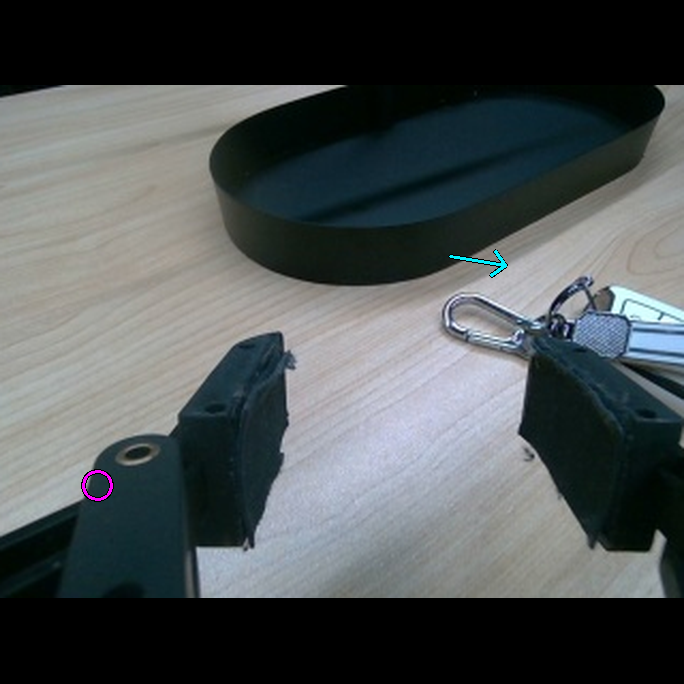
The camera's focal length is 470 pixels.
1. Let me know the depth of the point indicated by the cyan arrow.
Around 216 millimetres
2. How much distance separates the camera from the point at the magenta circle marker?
Around 61 millimetres
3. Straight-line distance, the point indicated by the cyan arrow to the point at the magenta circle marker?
Around 197 millimetres
